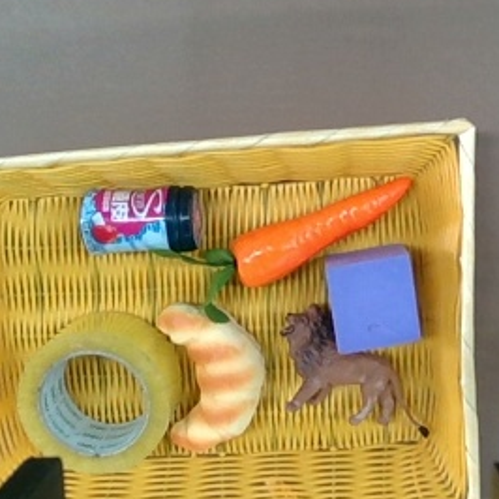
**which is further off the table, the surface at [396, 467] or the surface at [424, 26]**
The surface at [396, 467]

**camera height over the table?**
55.5 centimeters

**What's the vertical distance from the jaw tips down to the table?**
40.2 centimeters

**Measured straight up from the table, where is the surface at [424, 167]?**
1.9 centimeters

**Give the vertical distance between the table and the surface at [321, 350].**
3.4 centimeters

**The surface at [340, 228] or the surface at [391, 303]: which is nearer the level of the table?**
The surface at [340, 228]

